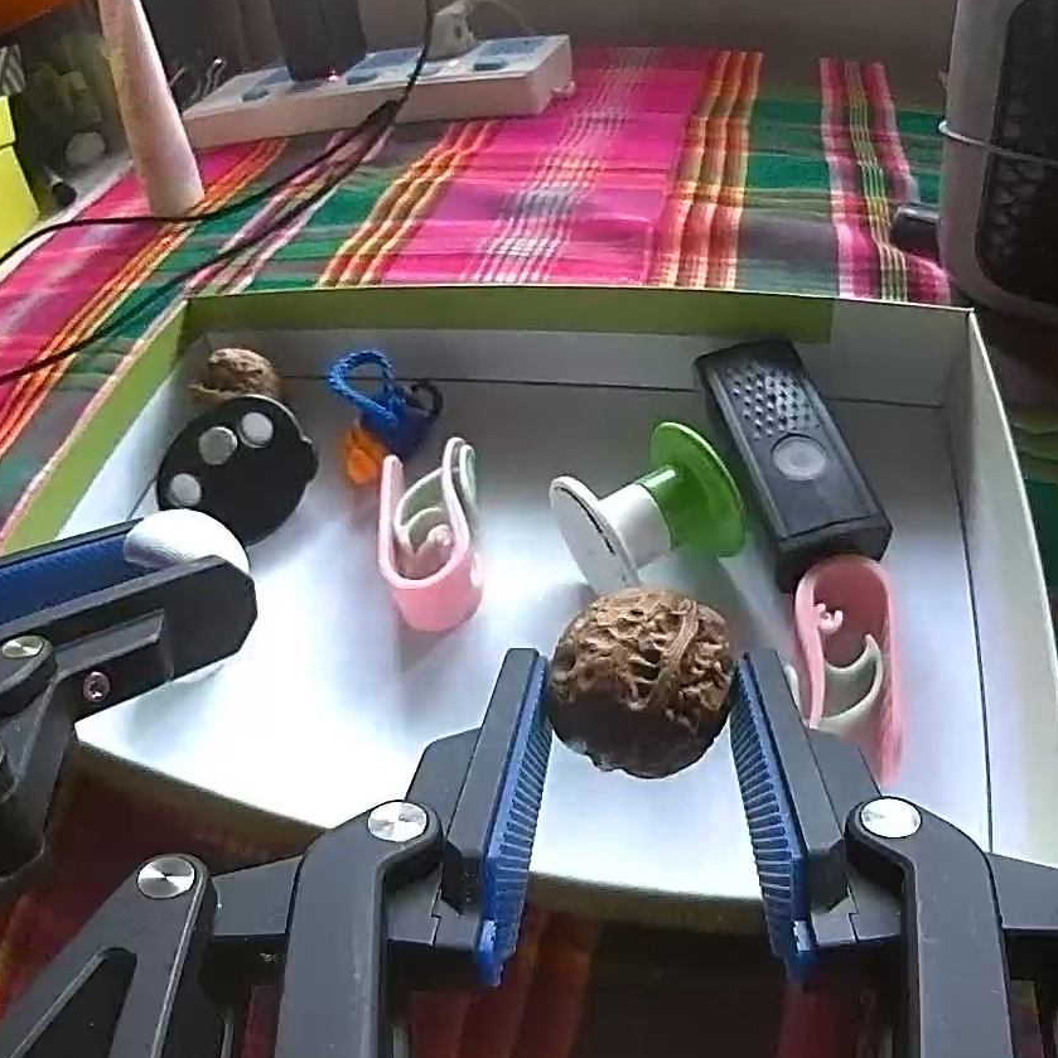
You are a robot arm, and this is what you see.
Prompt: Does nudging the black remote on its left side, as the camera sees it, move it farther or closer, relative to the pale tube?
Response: farther

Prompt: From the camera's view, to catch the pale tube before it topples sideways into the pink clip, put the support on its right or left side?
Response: right

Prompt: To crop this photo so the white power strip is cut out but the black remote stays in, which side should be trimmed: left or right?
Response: left

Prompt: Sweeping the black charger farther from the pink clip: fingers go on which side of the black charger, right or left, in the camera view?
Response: right

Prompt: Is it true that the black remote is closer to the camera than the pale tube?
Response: yes

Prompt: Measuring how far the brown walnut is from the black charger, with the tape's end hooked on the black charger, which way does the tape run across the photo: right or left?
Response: right

